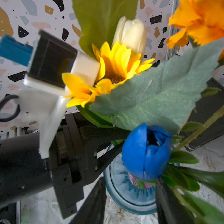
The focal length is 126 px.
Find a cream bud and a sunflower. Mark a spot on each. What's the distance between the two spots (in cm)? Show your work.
Cream bud: pixel (132, 33), depth ≈ 10.9 cm
Sunflower: pixel (119, 64), depth ≈ 10.7 cm
Gap across the image ≈ 2.8 cm
Depth gap = 10.9 - 10.7 = 0.2 cm
Straight-line distance = √(gap across the image² + depth gap²) = √(2.8² + 0.2²) = 2.8 cm
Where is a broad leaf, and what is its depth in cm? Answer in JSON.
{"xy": [158, 92], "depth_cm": 8.7}
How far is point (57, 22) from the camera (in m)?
0.350
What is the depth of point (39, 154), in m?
0.111
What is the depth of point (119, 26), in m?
0.111
